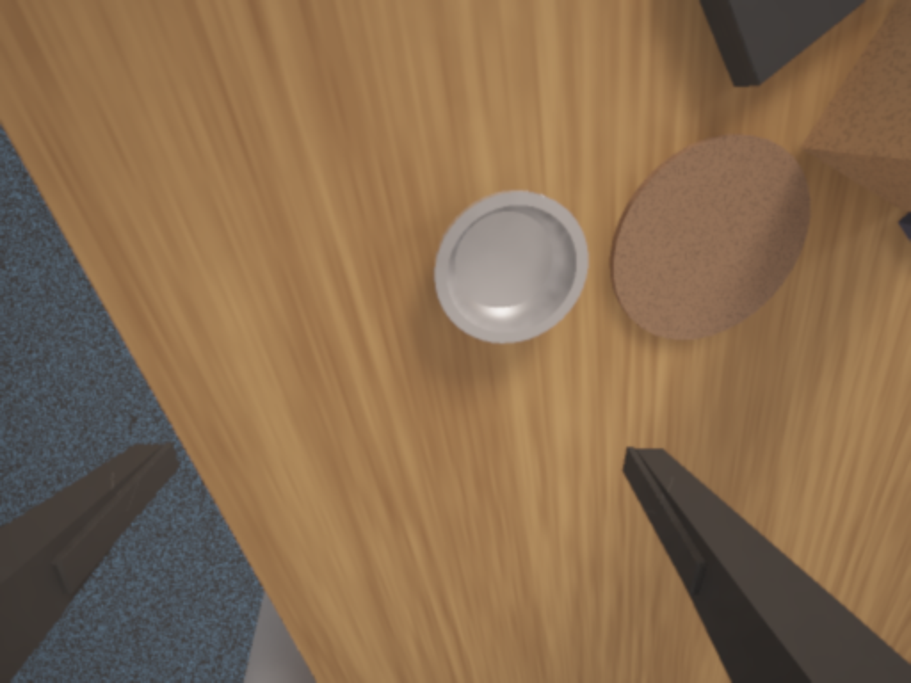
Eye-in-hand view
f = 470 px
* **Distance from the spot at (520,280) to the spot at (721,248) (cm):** 9
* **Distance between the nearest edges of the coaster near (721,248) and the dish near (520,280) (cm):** 2
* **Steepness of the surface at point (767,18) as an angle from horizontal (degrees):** 0
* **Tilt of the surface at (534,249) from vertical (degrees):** 90
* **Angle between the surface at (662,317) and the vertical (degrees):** 90
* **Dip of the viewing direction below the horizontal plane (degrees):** 62
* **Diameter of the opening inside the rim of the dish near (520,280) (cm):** 5
